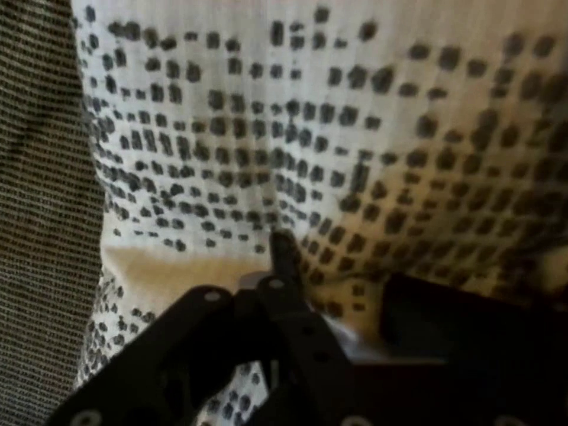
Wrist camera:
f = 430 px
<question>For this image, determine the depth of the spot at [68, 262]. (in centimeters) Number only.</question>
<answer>24.9</answer>
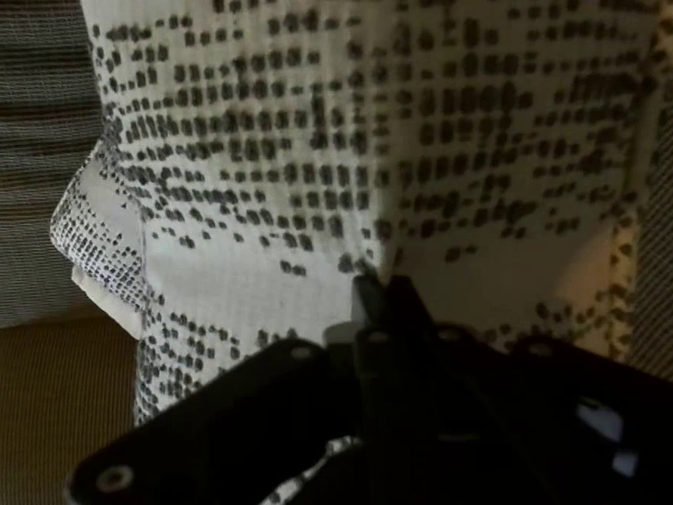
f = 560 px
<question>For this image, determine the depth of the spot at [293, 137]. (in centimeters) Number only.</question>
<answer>17.8</answer>
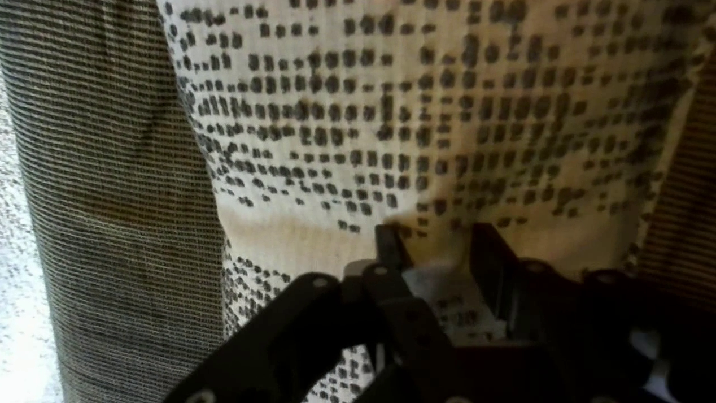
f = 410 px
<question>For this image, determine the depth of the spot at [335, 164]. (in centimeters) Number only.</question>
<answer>18.1</answer>
